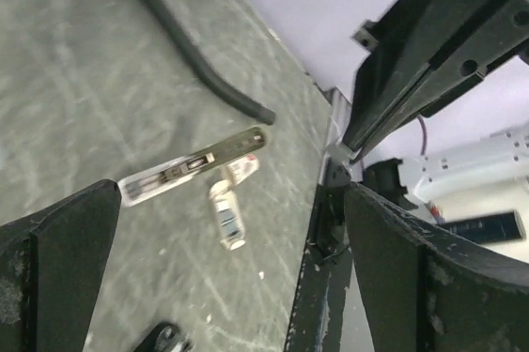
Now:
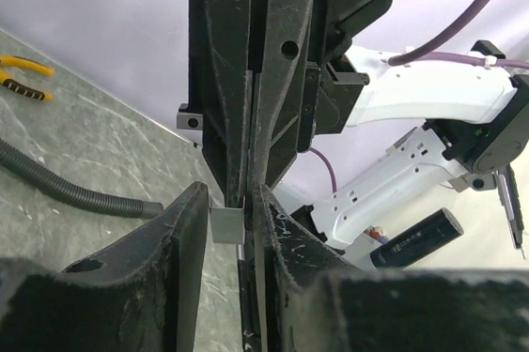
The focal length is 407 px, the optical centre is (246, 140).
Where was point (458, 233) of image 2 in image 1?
[521, 238]
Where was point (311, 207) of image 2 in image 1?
[400, 161]
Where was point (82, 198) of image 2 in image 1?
[219, 86]
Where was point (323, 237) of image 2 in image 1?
[404, 190]
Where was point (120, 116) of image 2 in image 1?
[257, 28]
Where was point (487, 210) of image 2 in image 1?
out of view
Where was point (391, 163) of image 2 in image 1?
[491, 145]
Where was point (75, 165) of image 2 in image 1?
[217, 57]
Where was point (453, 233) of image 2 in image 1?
[514, 236]
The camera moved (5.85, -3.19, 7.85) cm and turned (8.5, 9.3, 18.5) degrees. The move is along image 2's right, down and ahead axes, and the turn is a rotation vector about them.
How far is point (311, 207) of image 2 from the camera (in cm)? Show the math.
Match in image 1: (400, 161)
Lens distortion: small
Corrected for the turn = (400, 161) rotated by (-8.5, -9.3, -18.5) degrees = (339, 181)
Shift in x = 339 - 311 = 28 px
Pixels from centre = 339 - 246 = 93 px
Depth = (focal length · move right - pixels from centre · move ahead) / shift = (407 · 5.85 - 93 · 7.85) / 28 = (2380.95 - 730.05) / 28 = 1650.9 / 28 = 59.0 cm
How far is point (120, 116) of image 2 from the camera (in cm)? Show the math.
Match in image 1: (257, 28)
Lens distortion: small
Corrected for the turn = (257, 28) rotated by (-8.5, -9.3, -18.5) degrees = (166, 102)
Shift in x = 166 - 120 = 46 px
Pixels from centre = 166 - 246 = -80 px
Depth = (focal length · move right - pixels from centre · move ahead) / shift = (407 · 5.85 - (-80) · 7.85) / 46 = (2380.95 - (-628)) / 46 = 3008.95 / 46 = 65.4 cm
